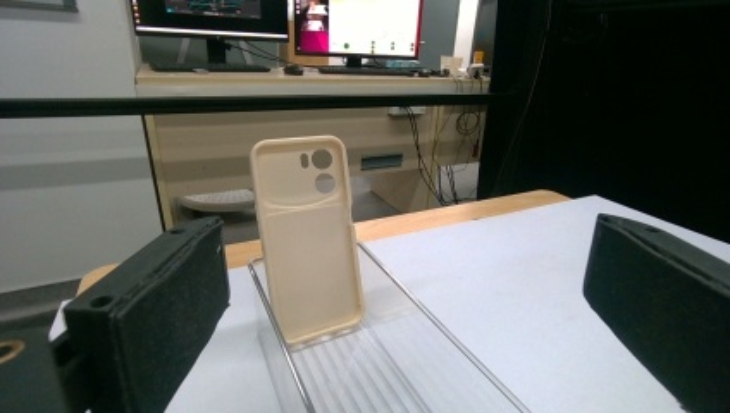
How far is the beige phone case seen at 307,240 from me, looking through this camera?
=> 31.9 cm.
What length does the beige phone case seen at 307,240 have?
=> 17.1 cm.
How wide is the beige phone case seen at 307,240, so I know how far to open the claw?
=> 8.0 cm.
